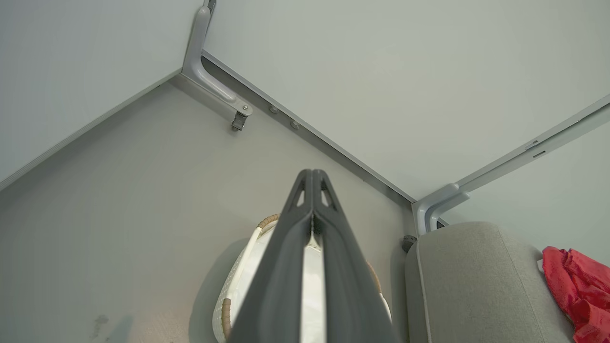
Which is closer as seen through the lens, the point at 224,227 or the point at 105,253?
the point at 105,253

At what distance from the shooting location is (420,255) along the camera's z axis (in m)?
0.661

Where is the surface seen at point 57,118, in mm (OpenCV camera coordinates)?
(-361, -66, 323)

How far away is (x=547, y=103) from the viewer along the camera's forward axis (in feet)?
1.934

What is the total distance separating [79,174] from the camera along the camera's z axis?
422 mm

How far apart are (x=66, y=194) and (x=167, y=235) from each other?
186 mm

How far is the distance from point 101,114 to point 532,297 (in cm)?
90.0

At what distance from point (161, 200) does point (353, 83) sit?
564mm

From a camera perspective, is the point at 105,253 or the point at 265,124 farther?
the point at 265,124

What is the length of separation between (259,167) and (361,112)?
35.2 centimetres

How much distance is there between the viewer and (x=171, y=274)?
16.70 inches

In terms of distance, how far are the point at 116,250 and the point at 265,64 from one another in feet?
1.866

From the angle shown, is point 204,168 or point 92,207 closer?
point 92,207

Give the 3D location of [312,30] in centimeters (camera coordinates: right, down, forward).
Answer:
(2.0, -34.2, 59.5)

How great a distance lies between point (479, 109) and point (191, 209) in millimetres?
789

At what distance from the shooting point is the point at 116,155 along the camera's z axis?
477 mm

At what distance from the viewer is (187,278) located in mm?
433

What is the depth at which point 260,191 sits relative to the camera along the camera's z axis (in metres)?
0.629

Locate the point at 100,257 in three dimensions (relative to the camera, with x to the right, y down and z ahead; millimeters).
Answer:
(-346, 161, 380)

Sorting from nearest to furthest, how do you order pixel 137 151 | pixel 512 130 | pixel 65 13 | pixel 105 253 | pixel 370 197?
pixel 65 13
pixel 105 253
pixel 137 151
pixel 512 130
pixel 370 197

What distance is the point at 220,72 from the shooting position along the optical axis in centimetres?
76.1

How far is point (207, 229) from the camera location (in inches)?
19.69

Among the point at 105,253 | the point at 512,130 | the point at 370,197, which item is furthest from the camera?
the point at 370,197
